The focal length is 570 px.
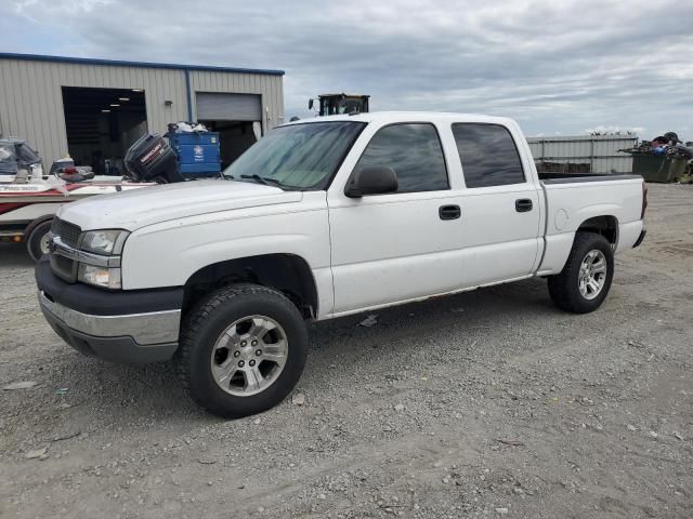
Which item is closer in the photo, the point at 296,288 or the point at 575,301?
the point at 296,288

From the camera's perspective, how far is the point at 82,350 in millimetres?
3463

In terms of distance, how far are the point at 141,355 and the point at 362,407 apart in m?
1.47

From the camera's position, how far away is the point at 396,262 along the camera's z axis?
14.1ft

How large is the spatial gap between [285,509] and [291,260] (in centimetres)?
167

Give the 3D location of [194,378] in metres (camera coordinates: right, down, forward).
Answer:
(-0.92, 0.72, 3.46)

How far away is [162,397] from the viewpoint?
4031 mm

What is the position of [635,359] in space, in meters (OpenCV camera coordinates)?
(2.36, 0.82, 4.70)

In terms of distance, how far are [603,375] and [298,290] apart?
2.41 meters

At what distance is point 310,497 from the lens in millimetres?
2908

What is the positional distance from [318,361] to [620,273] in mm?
5120

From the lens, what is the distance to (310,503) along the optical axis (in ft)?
9.40

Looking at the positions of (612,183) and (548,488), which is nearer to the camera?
(548,488)

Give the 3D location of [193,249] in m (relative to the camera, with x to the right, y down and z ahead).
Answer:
(-0.91, -0.06, 3.41)

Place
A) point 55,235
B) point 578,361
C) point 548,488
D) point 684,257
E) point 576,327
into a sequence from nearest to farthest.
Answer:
point 548,488 < point 55,235 < point 578,361 < point 576,327 < point 684,257

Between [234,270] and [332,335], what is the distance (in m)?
1.68

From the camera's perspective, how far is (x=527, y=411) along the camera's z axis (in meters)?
3.80

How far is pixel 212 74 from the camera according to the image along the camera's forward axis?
2236cm

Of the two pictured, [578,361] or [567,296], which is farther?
[567,296]

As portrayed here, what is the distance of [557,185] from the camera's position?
5410 millimetres

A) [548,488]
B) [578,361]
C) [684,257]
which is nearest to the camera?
[548,488]

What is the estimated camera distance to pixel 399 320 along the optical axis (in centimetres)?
573

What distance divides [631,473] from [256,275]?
2.59 metres
